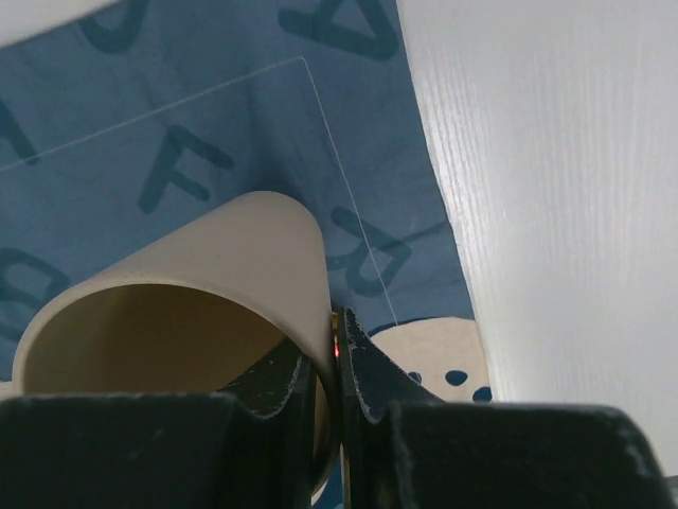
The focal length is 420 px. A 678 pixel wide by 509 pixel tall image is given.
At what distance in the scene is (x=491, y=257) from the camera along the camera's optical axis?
26.2 cm

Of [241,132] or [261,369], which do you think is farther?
[241,132]

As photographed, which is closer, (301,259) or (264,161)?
(301,259)

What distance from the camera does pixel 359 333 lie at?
0.118 metres

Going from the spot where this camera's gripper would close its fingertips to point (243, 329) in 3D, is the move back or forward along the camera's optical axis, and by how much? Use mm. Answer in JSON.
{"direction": "forward", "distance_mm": 47}

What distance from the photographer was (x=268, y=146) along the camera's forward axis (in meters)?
0.230

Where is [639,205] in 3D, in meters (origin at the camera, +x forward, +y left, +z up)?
(0.252, -0.185, 0.032)

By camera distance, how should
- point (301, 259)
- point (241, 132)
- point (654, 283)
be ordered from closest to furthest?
point (301, 259)
point (241, 132)
point (654, 283)

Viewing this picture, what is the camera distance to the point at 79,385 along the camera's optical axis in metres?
0.131

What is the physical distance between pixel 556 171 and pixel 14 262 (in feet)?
1.086

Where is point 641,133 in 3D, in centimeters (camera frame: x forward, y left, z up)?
(23.5, -17.3, 7.1)

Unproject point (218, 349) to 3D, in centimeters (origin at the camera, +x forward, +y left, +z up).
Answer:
(18.6, 5.4, -4.1)

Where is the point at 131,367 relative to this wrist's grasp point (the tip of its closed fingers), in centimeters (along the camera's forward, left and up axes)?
(0.4, 7.3, -2.0)

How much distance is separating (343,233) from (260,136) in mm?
74

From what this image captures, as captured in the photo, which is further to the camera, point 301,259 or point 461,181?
point 461,181

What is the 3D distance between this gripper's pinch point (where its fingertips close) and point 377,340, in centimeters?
14.3

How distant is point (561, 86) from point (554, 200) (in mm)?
65

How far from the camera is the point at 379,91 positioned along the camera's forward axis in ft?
0.724

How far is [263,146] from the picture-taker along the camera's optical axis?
0.754 feet

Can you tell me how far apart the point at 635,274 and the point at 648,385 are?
0.335 ft

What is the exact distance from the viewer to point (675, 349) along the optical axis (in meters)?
0.298

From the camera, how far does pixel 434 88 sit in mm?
221

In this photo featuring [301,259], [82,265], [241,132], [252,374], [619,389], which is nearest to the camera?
[252,374]

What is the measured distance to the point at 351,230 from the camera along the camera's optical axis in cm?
25.1

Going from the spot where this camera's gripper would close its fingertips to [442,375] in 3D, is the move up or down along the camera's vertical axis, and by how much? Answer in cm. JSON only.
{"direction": "down", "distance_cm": 6.4}

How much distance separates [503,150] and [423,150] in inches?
1.83

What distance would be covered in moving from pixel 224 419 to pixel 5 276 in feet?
0.973
